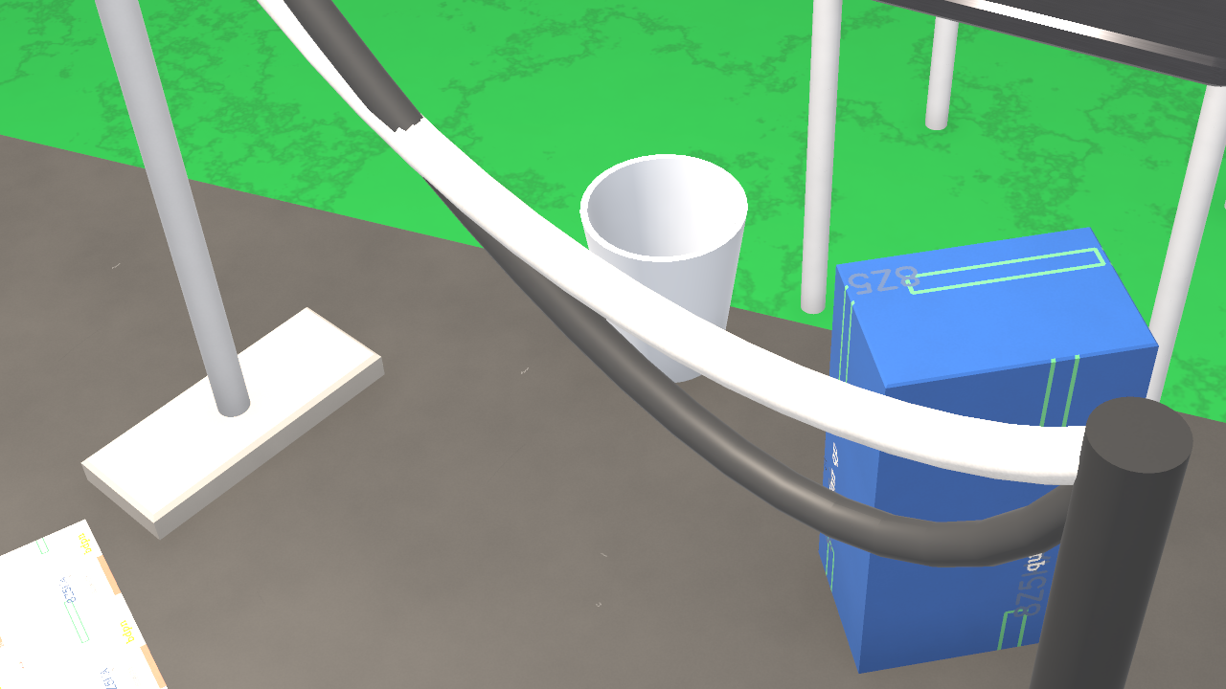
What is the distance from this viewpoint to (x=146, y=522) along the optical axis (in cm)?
69.9

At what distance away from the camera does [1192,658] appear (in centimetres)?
63.9

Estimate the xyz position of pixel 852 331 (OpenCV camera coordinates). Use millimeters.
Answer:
(79, -4, 565)

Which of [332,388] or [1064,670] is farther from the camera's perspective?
[332,388]

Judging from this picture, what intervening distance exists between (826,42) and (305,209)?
93.7 centimetres

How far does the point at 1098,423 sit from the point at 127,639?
1.416 ft

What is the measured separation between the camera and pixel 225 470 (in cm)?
71.1

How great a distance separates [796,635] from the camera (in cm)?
65.4

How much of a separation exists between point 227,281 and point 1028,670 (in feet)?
1.350

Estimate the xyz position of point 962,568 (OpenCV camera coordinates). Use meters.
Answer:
(0.124, 0.079, 0.605)

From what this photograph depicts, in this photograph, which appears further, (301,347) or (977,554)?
(301,347)

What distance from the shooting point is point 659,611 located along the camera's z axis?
66.6 centimetres

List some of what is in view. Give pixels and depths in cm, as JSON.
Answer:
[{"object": "box", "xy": [979, 360], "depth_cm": 53.8}]

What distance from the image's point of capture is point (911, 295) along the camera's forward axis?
1.842ft

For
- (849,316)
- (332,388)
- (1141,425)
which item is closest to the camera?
(1141,425)

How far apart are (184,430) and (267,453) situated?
0.120 feet

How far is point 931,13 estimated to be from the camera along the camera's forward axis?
1594 millimetres

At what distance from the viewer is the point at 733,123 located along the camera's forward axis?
7.227ft
